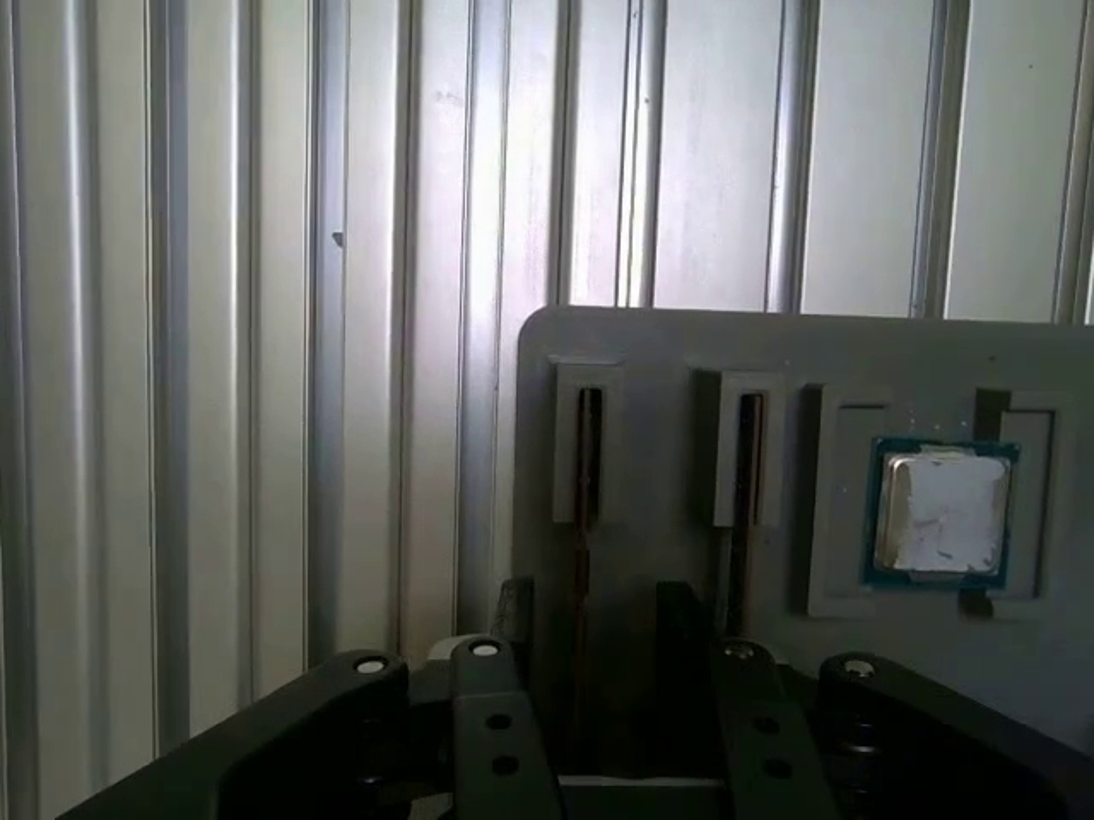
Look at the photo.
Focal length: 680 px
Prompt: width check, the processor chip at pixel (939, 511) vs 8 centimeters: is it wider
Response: No.

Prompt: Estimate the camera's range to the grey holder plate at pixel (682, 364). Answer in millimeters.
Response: 167 millimeters.

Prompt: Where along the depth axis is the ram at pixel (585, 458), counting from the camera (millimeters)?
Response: 148 millimeters.

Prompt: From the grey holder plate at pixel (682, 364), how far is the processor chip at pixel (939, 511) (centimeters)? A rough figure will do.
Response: 7 centimeters.

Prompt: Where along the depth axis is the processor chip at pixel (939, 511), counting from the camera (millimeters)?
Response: 162 millimeters.

